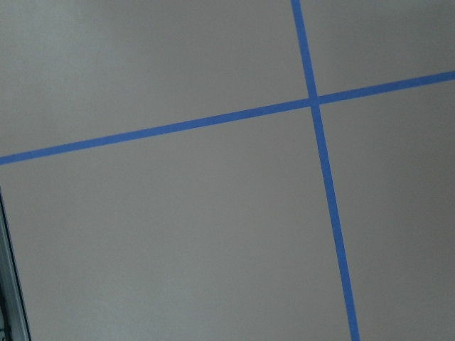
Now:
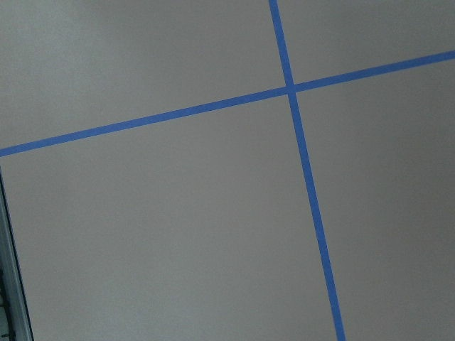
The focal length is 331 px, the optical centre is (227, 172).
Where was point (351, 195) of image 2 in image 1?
[374, 215]
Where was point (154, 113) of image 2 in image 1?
[165, 123]
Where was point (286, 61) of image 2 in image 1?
[309, 70]
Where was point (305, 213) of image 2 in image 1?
[325, 233]
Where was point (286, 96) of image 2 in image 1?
[308, 108]
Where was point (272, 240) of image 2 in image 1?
[290, 261]
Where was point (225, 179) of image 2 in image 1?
[240, 195]
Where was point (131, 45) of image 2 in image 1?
[141, 48]
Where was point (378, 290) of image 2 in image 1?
[399, 315]
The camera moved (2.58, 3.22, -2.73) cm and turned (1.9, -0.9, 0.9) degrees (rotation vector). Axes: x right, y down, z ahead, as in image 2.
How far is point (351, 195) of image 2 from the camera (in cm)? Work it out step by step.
In image 1: (374, 215)
Lens distortion: small
Without the rotation = (374, 215) rotated by (-1.9, 0.9, -0.9) degrees = (382, 224)
Disparity in x = 382 − 351 = 31 px
Pixels from centre = 382 − 227 = 155 px
Depth = (focal length × move right − pixels from centre × move ahead) ÷ disparity = (331 × 2.58 − 155 × (-2.73)) ÷ 31 = (853.98 − (-423.15)) ÷ 31 = 1277.13 ÷ 31 = 41.2 cm
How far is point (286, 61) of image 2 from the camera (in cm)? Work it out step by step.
In image 1: (309, 70)
Lens distortion: small
Without the rotation = (309, 70) rotated by (-1.9, 0.9, -0.9) degrees = (312, 80)
Disparity in x = 312 − 286 = 26 px
Pixels from centre = 312 − 227 = 85 px
Depth = (focal length × move right − pixels from centre × move ahead) ÷ disparity = (331 × 2.58 − 85 × (-2.73)) ÷ 26 = (853.98 − (-232.05)) ÷ 26 = 1086.03 ÷ 26 = 41.8 cm
